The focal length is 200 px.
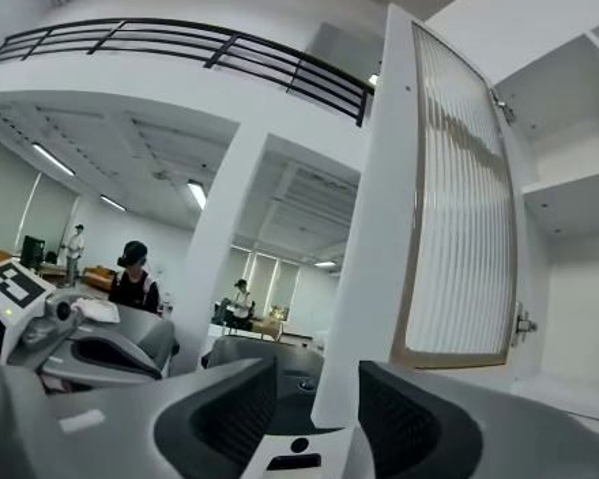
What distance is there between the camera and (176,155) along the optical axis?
7.660 ft

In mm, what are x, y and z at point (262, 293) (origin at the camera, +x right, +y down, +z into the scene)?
(-955, 1339, 5041)

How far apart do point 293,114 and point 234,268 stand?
4.26 meters

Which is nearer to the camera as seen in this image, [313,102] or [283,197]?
[313,102]

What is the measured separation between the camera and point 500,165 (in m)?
0.23

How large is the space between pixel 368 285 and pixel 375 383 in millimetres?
76

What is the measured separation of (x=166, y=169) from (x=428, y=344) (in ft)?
11.30

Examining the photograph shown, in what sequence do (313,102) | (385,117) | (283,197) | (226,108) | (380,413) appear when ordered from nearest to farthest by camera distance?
(380,413)
(385,117)
(226,108)
(313,102)
(283,197)

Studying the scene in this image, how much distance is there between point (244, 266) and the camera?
16.823ft

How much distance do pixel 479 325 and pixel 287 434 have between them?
1.761 feet

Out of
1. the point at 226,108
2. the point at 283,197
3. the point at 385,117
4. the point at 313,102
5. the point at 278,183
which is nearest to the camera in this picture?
the point at 385,117

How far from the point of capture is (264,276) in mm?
5137

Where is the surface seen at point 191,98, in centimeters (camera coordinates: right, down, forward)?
(-78.4, -102.5, 128.4)

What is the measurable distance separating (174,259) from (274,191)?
372.2 centimetres

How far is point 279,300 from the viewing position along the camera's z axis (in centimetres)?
505.4

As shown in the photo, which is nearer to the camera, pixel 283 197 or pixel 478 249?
pixel 478 249

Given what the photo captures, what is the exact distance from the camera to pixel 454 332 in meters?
0.15

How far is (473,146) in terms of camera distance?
215 mm

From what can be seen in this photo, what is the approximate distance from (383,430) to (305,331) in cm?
523.7

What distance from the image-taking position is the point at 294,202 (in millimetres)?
2694

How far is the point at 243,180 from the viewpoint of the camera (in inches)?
50.25

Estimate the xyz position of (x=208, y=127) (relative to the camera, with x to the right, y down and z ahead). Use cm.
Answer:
(-68.9, -85.9, 144.3)

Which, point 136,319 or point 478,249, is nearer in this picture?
point 478,249
